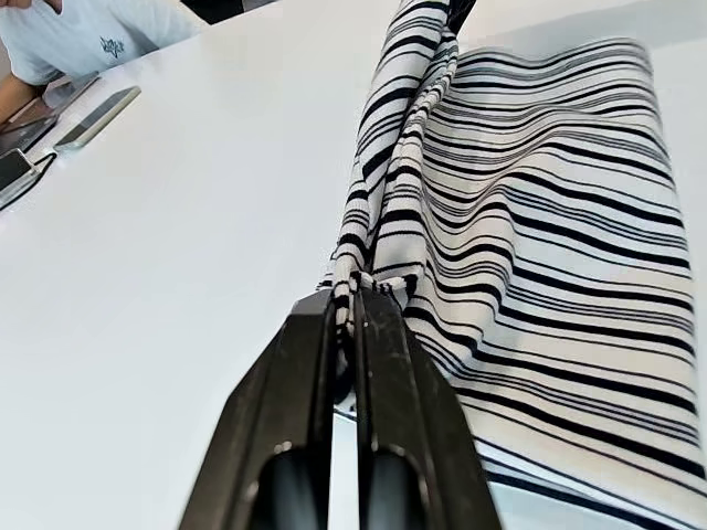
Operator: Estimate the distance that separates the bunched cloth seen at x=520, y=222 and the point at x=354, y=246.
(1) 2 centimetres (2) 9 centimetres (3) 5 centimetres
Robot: (2)
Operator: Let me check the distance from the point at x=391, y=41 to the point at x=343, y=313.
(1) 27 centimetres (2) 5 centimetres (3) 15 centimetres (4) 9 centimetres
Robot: (3)
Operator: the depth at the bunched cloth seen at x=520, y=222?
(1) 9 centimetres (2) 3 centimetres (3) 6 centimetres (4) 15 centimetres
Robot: (4)
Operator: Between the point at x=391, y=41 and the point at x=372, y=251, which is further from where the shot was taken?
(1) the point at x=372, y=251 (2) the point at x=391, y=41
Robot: (2)
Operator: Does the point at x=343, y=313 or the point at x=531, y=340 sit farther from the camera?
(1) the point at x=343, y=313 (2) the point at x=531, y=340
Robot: (2)
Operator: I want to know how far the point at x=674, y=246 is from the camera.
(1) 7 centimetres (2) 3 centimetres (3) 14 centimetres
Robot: (3)
